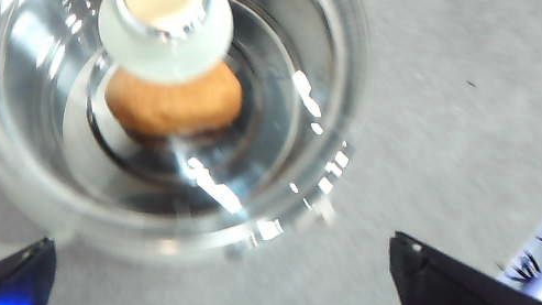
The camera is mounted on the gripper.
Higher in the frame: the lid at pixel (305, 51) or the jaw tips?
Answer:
the lid at pixel (305, 51)
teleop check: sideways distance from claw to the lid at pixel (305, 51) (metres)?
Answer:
right 0.059
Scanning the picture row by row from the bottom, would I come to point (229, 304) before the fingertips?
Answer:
yes
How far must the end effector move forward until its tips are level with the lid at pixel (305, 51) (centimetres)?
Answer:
24.7
